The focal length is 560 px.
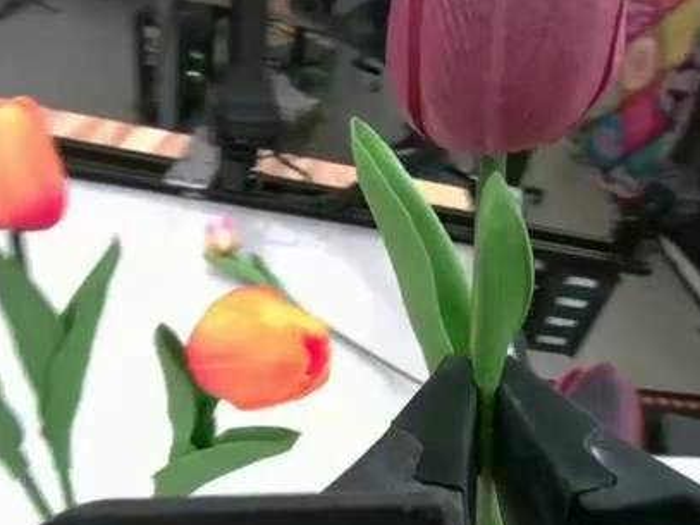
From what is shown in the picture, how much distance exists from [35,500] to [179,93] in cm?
213.0

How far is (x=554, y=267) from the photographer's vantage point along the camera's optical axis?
2.709 ft

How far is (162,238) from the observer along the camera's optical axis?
700 mm

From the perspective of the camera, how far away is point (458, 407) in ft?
0.259

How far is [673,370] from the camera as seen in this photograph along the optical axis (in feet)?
6.537

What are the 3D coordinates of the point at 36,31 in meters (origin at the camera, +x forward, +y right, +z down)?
(3.366, -1.692, -1.260)

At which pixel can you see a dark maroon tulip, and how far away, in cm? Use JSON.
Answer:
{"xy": [506, 45], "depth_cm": 8.4}

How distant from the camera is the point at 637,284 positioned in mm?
2477

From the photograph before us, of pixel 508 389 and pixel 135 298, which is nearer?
pixel 508 389

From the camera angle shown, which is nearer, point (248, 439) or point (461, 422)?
point (461, 422)

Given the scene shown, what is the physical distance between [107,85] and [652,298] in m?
2.855

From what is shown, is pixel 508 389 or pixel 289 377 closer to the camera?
pixel 508 389

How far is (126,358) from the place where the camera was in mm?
543

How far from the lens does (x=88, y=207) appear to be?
726 mm

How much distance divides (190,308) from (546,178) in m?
2.907

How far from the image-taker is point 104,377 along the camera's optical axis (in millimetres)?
521

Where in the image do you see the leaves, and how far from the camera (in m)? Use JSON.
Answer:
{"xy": [442, 255], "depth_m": 0.111}

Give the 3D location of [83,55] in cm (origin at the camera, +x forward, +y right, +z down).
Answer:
(324.0, -140.3, -109.9)
